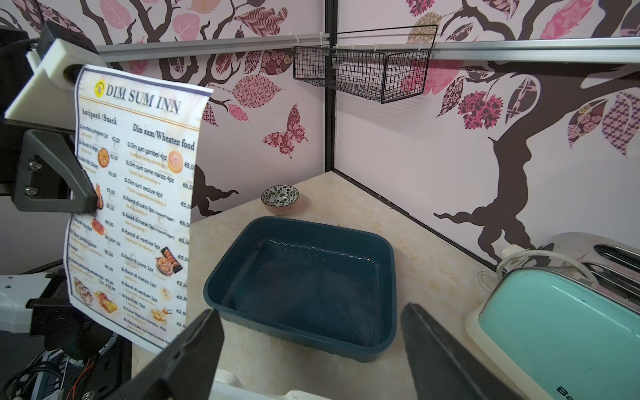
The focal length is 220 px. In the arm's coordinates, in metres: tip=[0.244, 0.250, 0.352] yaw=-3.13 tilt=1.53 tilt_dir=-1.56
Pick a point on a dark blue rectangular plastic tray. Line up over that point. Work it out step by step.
Dark blue rectangular plastic tray: pixel (301, 281)
Spot straight below the gripper: below the picture
Offset right in the picture ≈ -0.032 m
Offset up in the picture ≈ 0.295 m
Picture right, in the arm's axes = (cos(yaw), sin(yaw)) = (cos(-3.13), sin(-3.13)) = (-1.000, -0.012)
Picture up, in the arm's axes = (-sin(yaw), cos(yaw)) = (0.012, -1.000)
Move = offset right × picture right + offset up × picture up = -0.032 × (-1.000, -0.012) + 0.295 × (0.012, -1.000) = (0.036, -0.295) m
Target = tip + move = (0.244, 0.250) + (0.036, -0.295) = (0.280, -0.045) m
Length of the move = √(0.036² + (-0.295)²) = 0.297 m
Lined up before the move (within 0.02 m)? 0.297 ≥ 0.02, so no
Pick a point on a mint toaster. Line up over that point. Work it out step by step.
Mint toaster: pixel (554, 325)
Spot straight below the gripper: below the picture
Offset right in the picture ≈ 0.309 m
Offset up in the picture ≈ 0.120 m
Picture right, in the arm's axes = (cos(yaw), sin(yaw)) = (cos(-3.13), sin(-3.13)) = (-1.000, -0.012)
Picture up, in the arm's axes = (-sin(yaw), cos(yaw)) = (0.012, -1.000)
Move = offset right × picture right + offset up × picture up = 0.309 × (-1.000, -0.012) + 0.120 × (0.012, -1.000) = (-0.308, -0.124) m
Target = tip + move = (0.244, 0.250) + (-0.308, -0.124) = (-0.064, 0.126) m
Length of the move = √((-0.308)² + (-0.124)²) = 0.332 m
Lined up before the move (within 0.02 m)? 0.332 ≥ 0.02, so no
